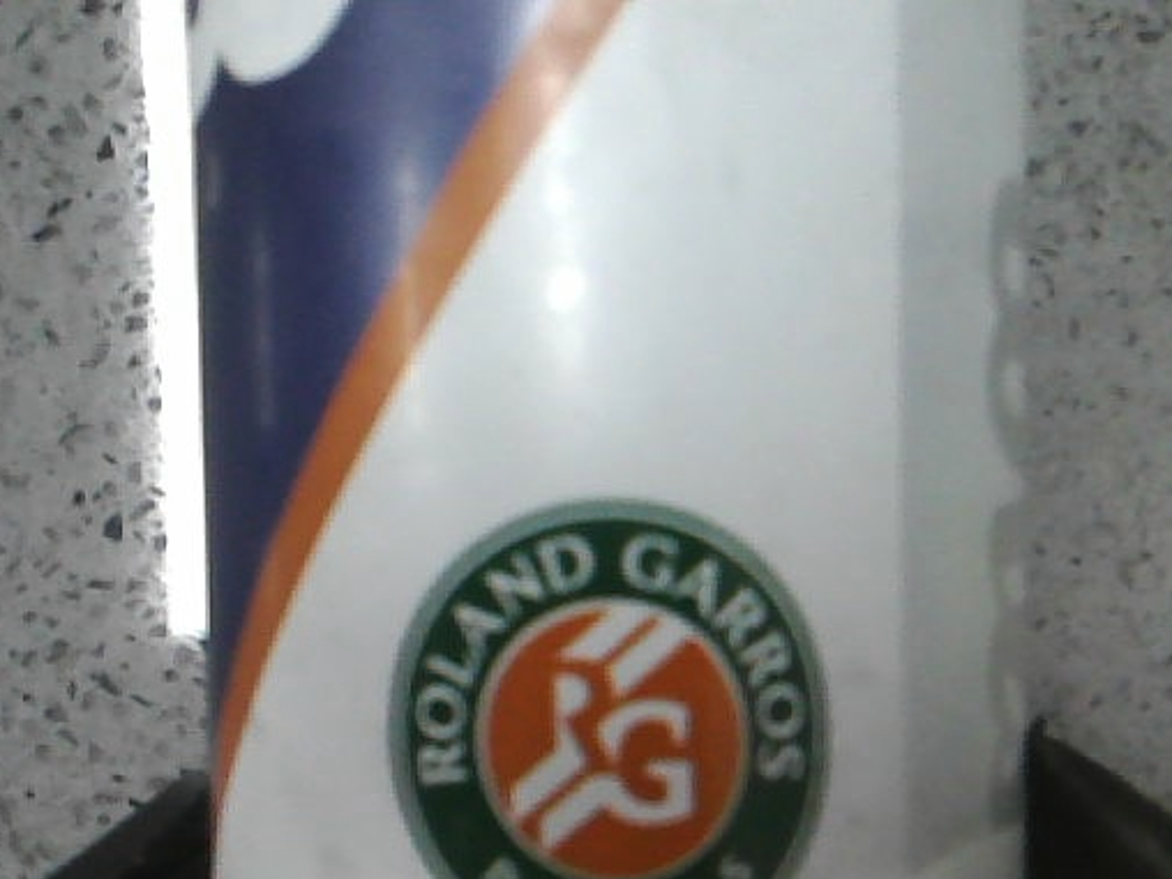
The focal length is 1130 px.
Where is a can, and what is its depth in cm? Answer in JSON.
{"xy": [607, 471], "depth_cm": 7.3}
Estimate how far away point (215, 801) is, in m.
0.083
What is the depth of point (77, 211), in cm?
13.3
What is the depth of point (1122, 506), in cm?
15.2
